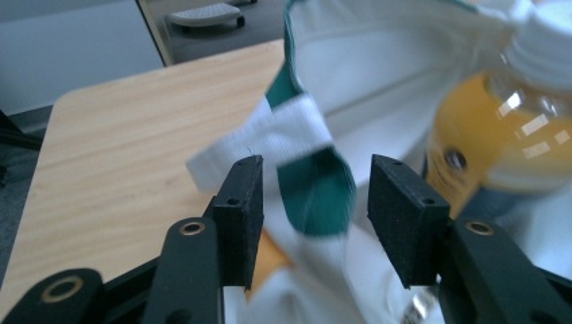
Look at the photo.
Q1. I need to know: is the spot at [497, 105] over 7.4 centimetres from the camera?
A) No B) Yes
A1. B)

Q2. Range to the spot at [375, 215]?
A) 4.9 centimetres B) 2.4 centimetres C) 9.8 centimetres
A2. C)

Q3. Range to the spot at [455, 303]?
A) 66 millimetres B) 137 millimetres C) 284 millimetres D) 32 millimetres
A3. A)

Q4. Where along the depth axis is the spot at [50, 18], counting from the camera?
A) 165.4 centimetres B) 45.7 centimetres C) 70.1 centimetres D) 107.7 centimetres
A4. D)

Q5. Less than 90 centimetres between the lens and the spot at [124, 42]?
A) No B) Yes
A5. A)

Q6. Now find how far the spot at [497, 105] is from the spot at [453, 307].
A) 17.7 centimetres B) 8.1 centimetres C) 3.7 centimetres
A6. B)

